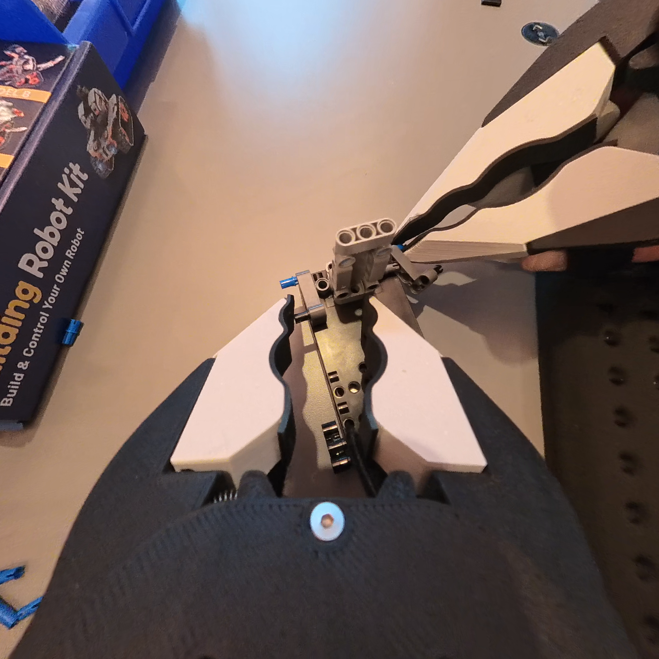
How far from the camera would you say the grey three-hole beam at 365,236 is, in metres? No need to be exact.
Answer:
~0.11 metres
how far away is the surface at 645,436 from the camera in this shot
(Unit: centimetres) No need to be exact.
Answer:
~14 centimetres
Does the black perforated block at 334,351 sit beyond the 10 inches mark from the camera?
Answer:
no
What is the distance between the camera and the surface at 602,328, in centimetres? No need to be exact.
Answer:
~16 centimetres
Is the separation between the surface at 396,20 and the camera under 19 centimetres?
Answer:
no
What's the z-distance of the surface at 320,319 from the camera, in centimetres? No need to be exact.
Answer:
~14 centimetres
